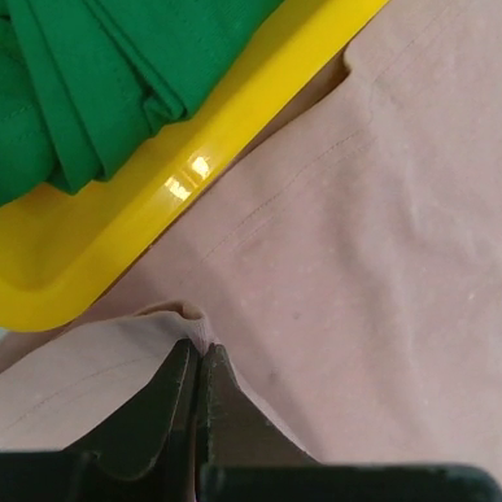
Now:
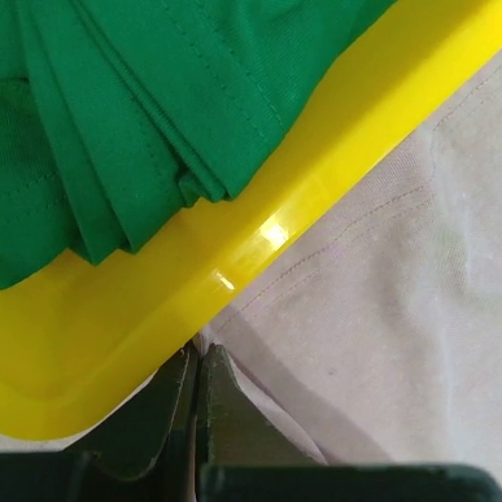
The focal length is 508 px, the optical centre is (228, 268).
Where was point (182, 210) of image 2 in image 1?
[148, 140]
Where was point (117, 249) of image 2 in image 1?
[92, 180]
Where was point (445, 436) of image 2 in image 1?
[410, 380]
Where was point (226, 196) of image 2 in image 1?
[184, 113]
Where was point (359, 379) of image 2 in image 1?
[324, 321]
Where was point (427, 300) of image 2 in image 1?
[381, 244]
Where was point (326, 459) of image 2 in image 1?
[298, 402]
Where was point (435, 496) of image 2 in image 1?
on the gripper
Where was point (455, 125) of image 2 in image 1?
[394, 79]
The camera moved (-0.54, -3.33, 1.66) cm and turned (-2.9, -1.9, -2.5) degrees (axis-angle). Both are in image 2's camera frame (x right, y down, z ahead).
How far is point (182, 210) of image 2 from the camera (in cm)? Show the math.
Same point in image 1: (148, 140)
Lens distortion: small
Without the rotation = (148, 140) rotated by (2.9, 1.9, 2.5) degrees = (170, 110)
Parallax in y = 110 - 210 = -100 px
Pixels from centre = 110 - 268 = -158 px
Depth = (focal length * move down - pixels from centre * move ahead) / parallax = (508 * (-3.33) - (-158) * 1.66) / (-100) = (-1691.64 - (-262.28)) / (-100) = -1429.36 / (-100) = 14.3 cm
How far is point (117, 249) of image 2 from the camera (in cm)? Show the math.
Same point in image 1: (92, 180)
Lens distortion: small
Without the rotation = (92, 180) rotated by (2.9, 1.9, 2.5) degrees = (113, 149)
Parallax in y = 149 - 249 = -100 px
Pixels from centre = 149 - 268 = -119 px
Depth = (focal length * move down - pixels from centre * move ahead) / parallax = (508 * (-3.33) - (-119) * 1.66) / (-100) = (-1691.64 - (-197.54)) / (-100) = -1494.1 / (-100) = 14.9 cm
